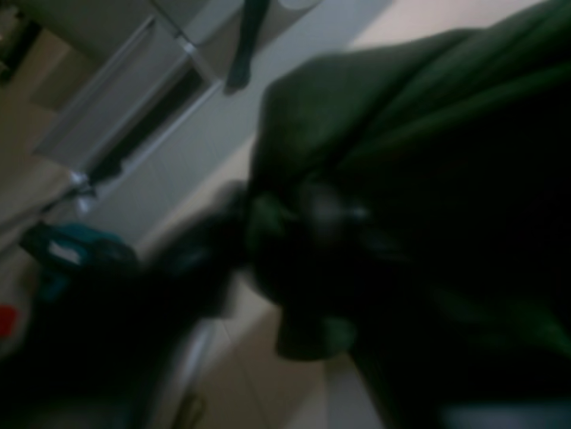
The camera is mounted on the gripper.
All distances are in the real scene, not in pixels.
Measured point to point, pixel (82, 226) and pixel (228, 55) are 0.243 m apart.
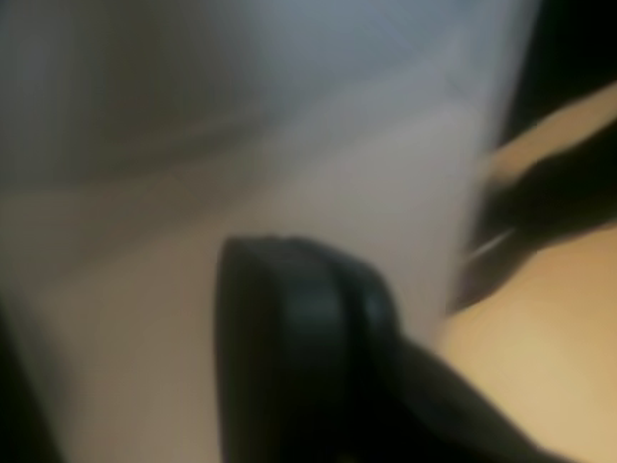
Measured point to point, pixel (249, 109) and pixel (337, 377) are 0.093 m apart.
